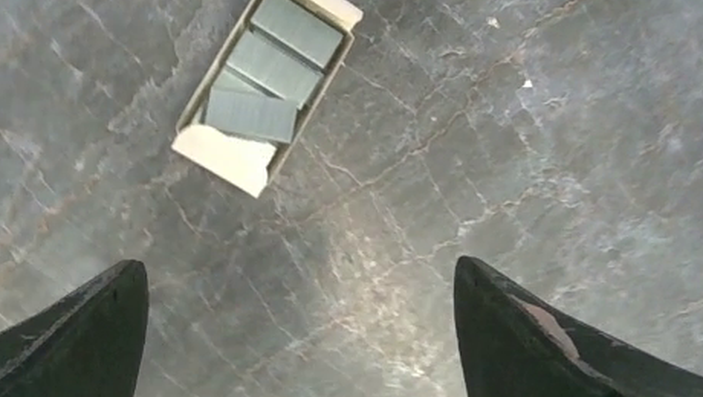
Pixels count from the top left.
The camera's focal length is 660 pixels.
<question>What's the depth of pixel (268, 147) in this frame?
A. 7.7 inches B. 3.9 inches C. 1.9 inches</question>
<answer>A. 7.7 inches</answer>
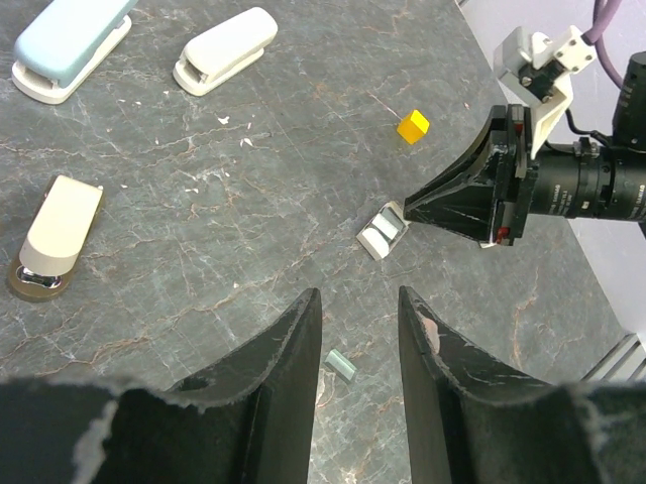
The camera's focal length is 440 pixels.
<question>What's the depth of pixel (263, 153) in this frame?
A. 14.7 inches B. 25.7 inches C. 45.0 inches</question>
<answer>A. 14.7 inches</answer>
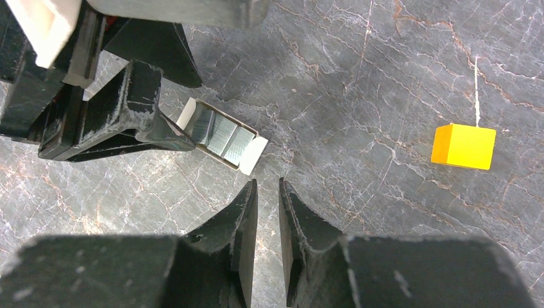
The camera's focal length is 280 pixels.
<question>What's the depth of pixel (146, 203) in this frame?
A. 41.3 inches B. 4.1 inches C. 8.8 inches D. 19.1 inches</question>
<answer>C. 8.8 inches</answer>
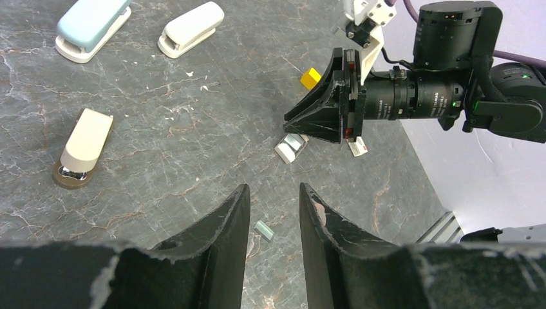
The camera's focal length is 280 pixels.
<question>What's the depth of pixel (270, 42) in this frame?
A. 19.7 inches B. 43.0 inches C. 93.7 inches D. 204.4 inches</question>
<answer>A. 19.7 inches</answer>
